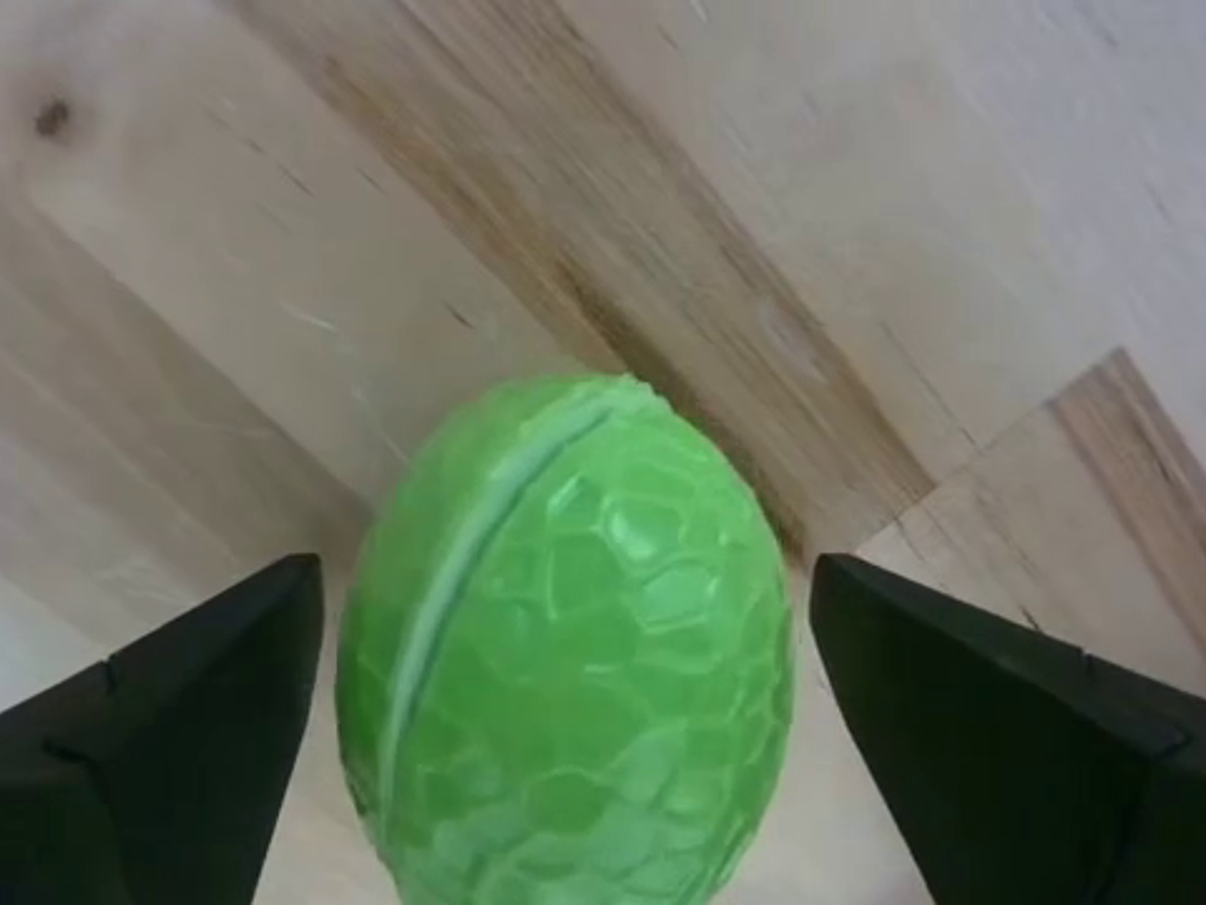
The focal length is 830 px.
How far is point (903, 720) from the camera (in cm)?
8.8
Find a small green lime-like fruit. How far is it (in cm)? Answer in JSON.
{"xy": [564, 644], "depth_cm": 8.1}
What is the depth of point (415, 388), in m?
0.10
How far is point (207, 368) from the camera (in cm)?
10.2
